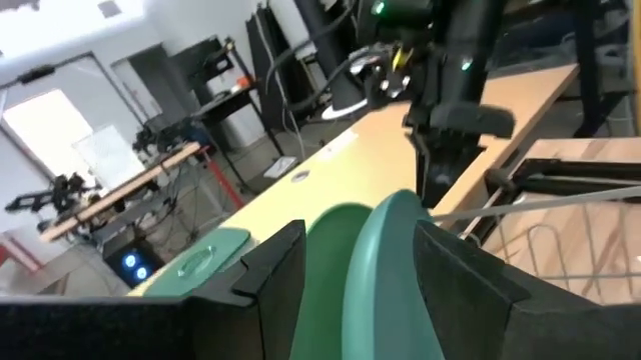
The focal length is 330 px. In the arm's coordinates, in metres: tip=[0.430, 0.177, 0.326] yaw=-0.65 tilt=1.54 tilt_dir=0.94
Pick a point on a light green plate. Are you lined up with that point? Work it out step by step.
Light green plate: at (333, 249)
Spot straight below the gripper: below the picture
Error right in the picture ~ -0.048 m
Error up in the picture ~ 0.162 m
Picture right, in the arm's axes = (cos(yaw), sin(yaw)) = (cos(-0.65), sin(-0.65)) = (0.796, -0.605)
Picture up, in the arm's axes = (-sin(yaw), cos(yaw)) = (0.605, 0.796)
Move = error right * picture right + error up * picture up = -0.048 * (0.796, -0.605) + 0.162 * (0.605, 0.796) = (0.060, 0.158) m
Goal = tip + move = (0.430, 0.177) + (0.060, 0.158) = (0.490, 0.335) m
Length of the move = sqrt(0.060**2 + 0.158**2) = 0.169 m
Lined up (within 0.02 m)? 0.169 >= 0.02, so no
